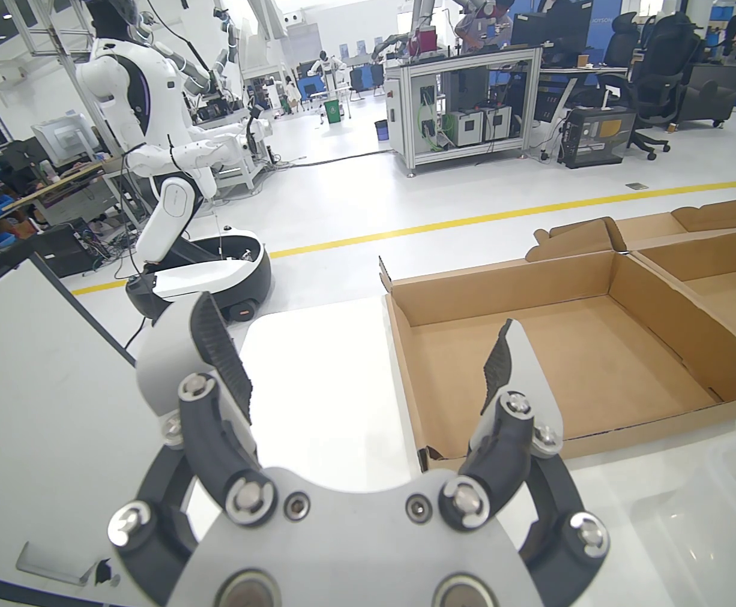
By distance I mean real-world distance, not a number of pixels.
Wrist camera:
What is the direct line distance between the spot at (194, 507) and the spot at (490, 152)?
They're about 3.5 m apart.

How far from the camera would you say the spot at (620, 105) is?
Roughly 2.7 m.

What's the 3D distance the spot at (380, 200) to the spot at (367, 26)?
Straight line: 4.2 m.

